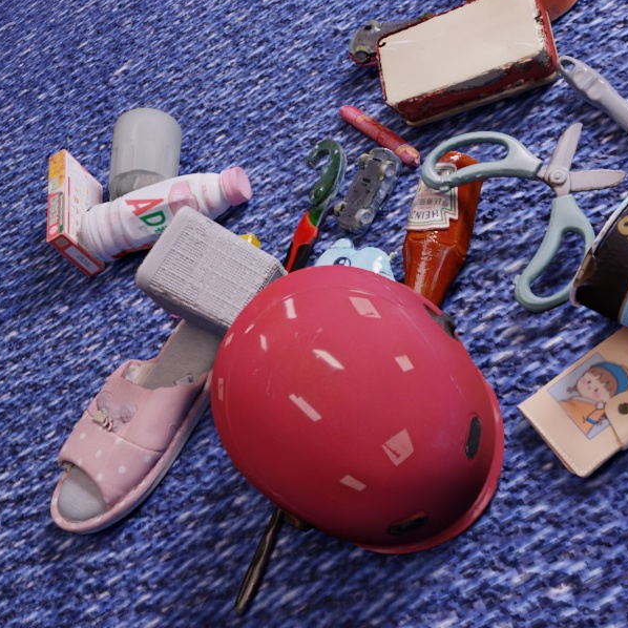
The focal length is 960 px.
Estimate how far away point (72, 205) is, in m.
1.15
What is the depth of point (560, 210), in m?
0.80
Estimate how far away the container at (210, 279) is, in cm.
90.1
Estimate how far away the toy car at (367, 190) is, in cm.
96.0
